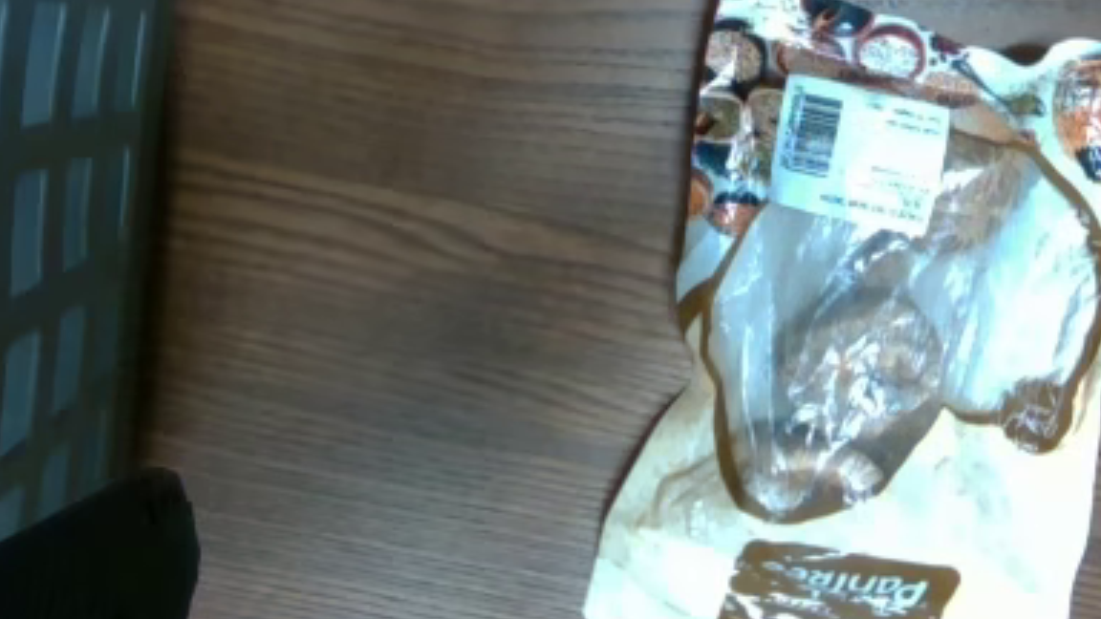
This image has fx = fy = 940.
Is the white barcode label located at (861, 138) too wide for the robot's fingers, which open to 0.09 m?
No.
Going from the packet located at (933, 196) to the white barcode label located at (861, 138), what are the camera-frame left/right, up/down and forward/back distances? Give it in m. Positive means right and down and forward.
-0.022, -0.017, -0.003
